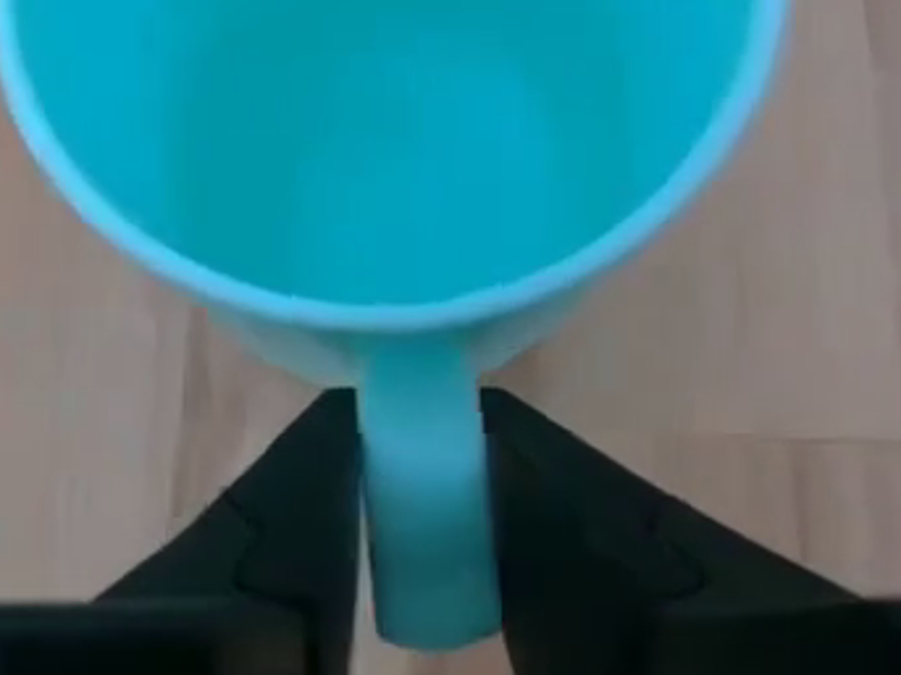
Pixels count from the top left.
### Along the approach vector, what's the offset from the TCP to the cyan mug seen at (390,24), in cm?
Close to 6 cm.

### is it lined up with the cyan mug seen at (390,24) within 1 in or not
no

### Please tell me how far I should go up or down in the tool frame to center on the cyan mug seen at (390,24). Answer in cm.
It's 5 cm up.

